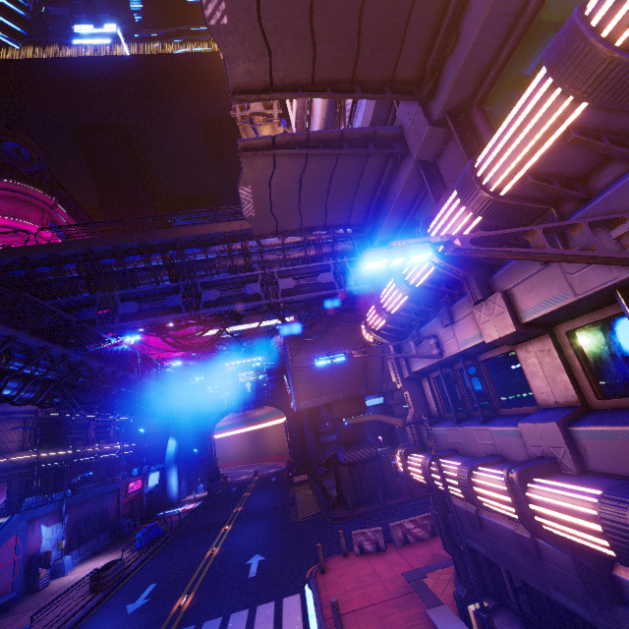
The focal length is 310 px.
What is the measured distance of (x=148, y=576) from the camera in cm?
1845

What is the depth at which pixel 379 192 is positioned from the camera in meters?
9.55

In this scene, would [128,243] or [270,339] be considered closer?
[128,243]

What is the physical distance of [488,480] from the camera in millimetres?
5684

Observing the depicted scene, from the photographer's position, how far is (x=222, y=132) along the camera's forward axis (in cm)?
6531

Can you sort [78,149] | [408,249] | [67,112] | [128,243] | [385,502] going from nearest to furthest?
[408,249] → [128,243] → [385,502] → [67,112] → [78,149]

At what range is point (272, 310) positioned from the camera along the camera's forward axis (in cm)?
2088

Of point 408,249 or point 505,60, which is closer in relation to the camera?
point 408,249

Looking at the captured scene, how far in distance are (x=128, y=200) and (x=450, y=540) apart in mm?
77112

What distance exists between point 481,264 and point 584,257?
274cm

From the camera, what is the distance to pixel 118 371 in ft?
69.7

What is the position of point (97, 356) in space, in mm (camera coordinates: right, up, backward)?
(-12855, -2478, -18656)

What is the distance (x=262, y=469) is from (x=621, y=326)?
65209mm

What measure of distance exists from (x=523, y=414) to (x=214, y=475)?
49.2 metres

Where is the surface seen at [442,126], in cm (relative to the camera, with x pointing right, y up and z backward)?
(281, 412, -688)

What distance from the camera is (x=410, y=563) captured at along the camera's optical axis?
512 inches

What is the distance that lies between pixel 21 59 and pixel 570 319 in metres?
91.9

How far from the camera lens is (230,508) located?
105ft

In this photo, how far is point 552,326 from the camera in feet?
17.7

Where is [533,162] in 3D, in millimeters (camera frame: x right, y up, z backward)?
(2774, 1927, -3990)

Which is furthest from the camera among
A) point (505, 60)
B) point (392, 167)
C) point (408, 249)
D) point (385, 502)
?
point (385, 502)

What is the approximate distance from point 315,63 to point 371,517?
59.1 feet

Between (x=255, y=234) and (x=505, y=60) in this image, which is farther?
(x=255, y=234)
